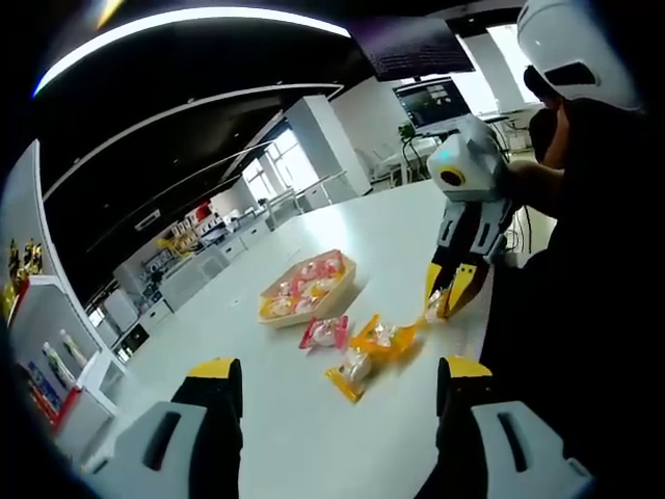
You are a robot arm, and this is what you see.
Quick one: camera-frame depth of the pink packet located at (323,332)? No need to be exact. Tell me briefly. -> 27 centimeters, roughly.
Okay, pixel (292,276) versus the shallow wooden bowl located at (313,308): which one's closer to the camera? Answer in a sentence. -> The nearer one is the shallow wooden bowl located at (313,308).
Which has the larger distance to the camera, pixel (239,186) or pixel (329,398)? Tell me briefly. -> Pixel (239,186), by depth.
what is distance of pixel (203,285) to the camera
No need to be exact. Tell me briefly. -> Approximately 102 centimeters.
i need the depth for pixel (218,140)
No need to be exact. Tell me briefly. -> Close to 367 centimeters.
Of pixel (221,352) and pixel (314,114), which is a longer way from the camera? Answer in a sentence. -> Pixel (314,114) is farther.
